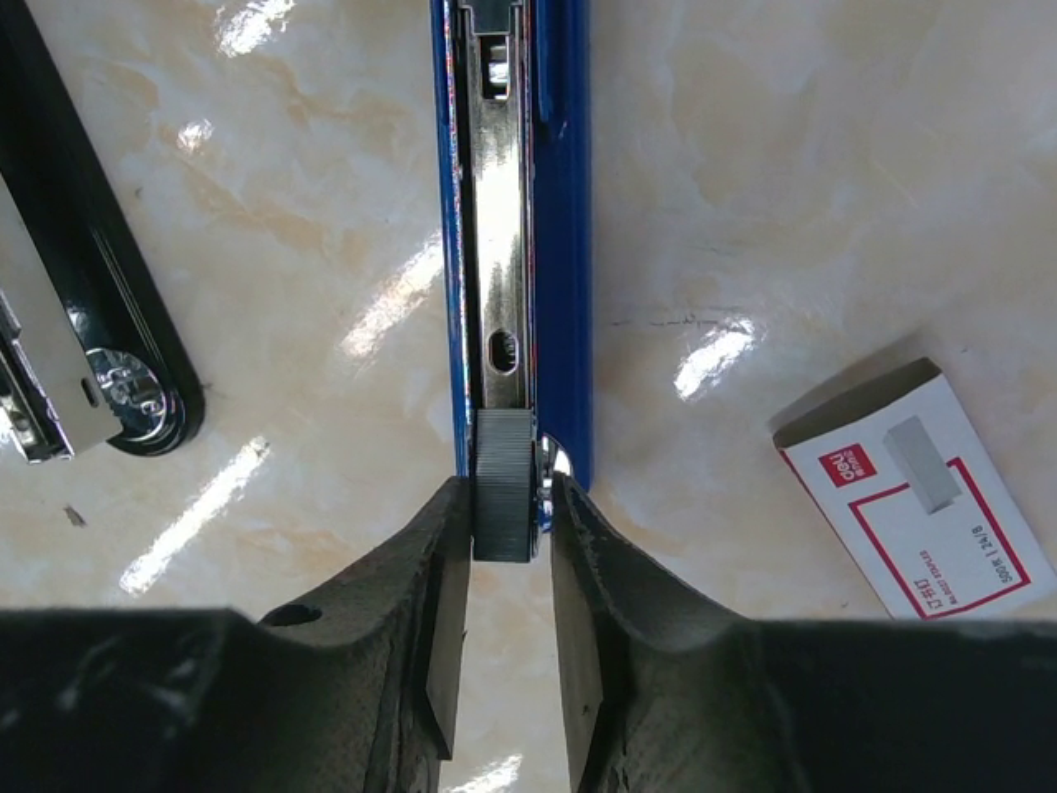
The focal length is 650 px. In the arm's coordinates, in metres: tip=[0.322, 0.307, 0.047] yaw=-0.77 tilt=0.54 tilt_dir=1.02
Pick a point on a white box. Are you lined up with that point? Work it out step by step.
White box: at (889, 458)
Where the gripper would land: (512, 489)
Error right in the picture ~ 0.087 m
Error up in the picture ~ 0.006 m
Picture right, in the arm's axes = (cos(yaw), sin(yaw)) = (cos(-0.77), sin(-0.77)) = (0.718, -0.696)
Picture up, in the arm's axes = (-sin(yaw), cos(yaw)) = (0.696, 0.718)
Move = error right * picture right + error up * picture up = 0.087 * (0.718, -0.696) + 0.006 * (0.696, 0.718) = (0.067, -0.056) m
Target = tip + move = (0.322, 0.307) + (0.067, -0.056) = (0.389, 0.251) m
Distance to move = sqrt(0.067**2 + (-0.056)**2) = 0.087 m
Lined up (within 0.02 m)? 0.087 >= 0.02, so no
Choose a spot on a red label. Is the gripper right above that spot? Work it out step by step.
Red label: at (849, 463)
Where the gripper would land: (512, 489)
Error right in the picture ~ 0.079 m
Error up in the picture ~ 0.004 m
Picture right, in the arm's axes = (cos(yaw), sin(yaw)) = (cos(-0.77), sin(-0.77)) = (0.718, -0.696)
Picture up, in the arm's axes = (-sin(yaw), cos(yaw)) = (0.696, 0.718)
Move = error right * picture right + error up * picture up = 0.079 * (0.718, -0.696) + 0.004 * (0.696, 0.718) = (0.060, -0.052) m
Target = tip + move = (0.322, 0.307) + (0.060, -0.052) = (0.382, 0.255) m
Distance to move = sqrt(0.060**2 + (-0.052)**2) = 0.079 m
Lined up (within 0.02 m)? 0.079 >= 0.02, so no
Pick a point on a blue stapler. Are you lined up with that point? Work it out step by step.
Blue stapler: at (507, 56)
Where the gripper would land: (512, 489)
Error right in the picture ~ -0.001 m
Error up in the picture ~ 0.088 m
Picture right, in the arm's axes = (cos(yaw), sin(yaw)) = (cos(-0.77), sin(-0.77)) = (0.718, -0.696)
Picture up, in the arm's axes = (-sin(yaw), cos(yaw)) = (0.696, 0.718)
Move = error right * picture right + error up * picture up = -0.001 * (0.718, -0.696) + 0.088 * (0.696, 0.718) = (0.061, 0.064) m
Target = tip + move = (0.322, 0.307) + (0.061, 0.064) = (0.383, 0.371) m
Distance to move = sqrt(0.061**2 + 0.064**2) = 0.088 m
Lined up (within 0.02 m)? 0.088 >= 0.02, so no
